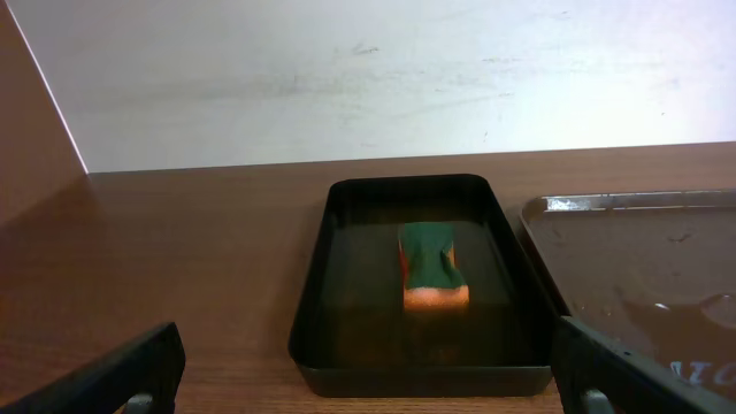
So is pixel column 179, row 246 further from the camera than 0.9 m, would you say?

Nope

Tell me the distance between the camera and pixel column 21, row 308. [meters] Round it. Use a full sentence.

Looking through the camera, pixel column 21, row 308 is about 0.36 m away.

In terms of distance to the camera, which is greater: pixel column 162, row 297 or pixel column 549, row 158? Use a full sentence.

Of pixel column 162, row 297 and pixel column 549, row 158, the one sitting further away is pixel column 549, row 158.

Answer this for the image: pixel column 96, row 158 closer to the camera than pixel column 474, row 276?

Nope

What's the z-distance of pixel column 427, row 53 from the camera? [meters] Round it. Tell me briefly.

The depth of pixel column 427, row 53 is 0.54 m.

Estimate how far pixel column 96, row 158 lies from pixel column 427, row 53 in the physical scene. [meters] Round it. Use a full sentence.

Between pixel column 427, row 53 and pixel column 96, row 158, the distance is 0.58 m.

